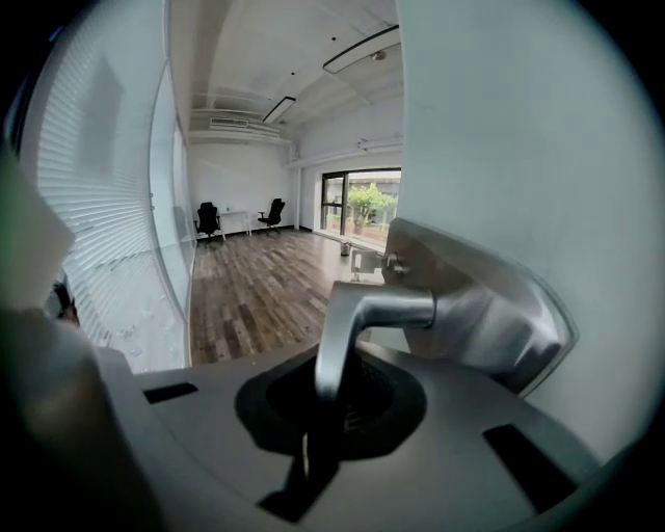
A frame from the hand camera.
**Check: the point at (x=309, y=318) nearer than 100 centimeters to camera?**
No

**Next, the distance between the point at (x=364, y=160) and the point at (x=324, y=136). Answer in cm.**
135.4 centimeters

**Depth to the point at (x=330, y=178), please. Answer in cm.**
415.0 centimeters

